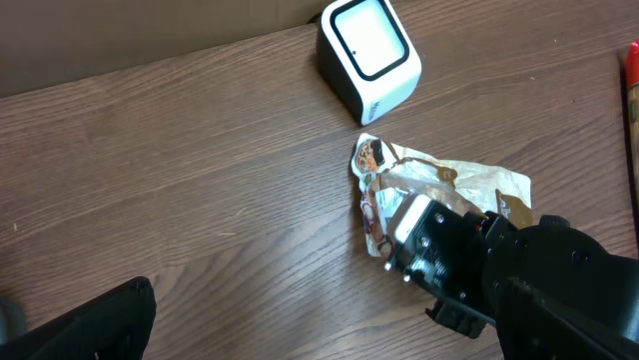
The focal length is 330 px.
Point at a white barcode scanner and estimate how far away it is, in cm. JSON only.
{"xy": [369, 63], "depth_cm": 35.2}
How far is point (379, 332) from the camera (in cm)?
34.2
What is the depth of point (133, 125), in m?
0.381
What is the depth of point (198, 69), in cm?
40.9
